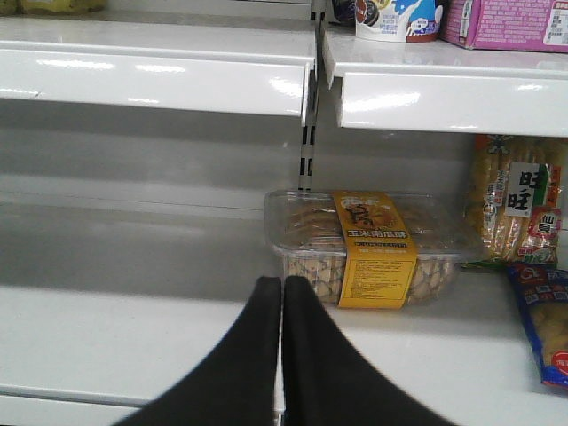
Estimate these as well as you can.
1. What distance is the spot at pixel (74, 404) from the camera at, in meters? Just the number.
0.386
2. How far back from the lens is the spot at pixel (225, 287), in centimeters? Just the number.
53.7
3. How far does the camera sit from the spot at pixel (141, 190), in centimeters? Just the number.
69.3
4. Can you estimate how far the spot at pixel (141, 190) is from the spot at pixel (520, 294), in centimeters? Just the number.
54.5
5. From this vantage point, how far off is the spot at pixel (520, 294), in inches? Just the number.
20.2
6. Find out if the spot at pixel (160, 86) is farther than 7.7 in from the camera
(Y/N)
Y.
